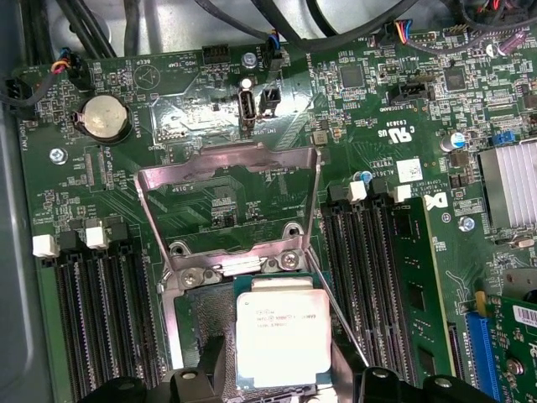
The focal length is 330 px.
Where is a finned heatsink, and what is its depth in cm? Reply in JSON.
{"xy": [508, 167], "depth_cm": 16.9}
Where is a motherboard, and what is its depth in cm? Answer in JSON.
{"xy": [379, 153], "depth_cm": 17.3}
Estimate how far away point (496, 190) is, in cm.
17.2
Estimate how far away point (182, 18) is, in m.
0.18
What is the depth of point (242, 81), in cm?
15.4
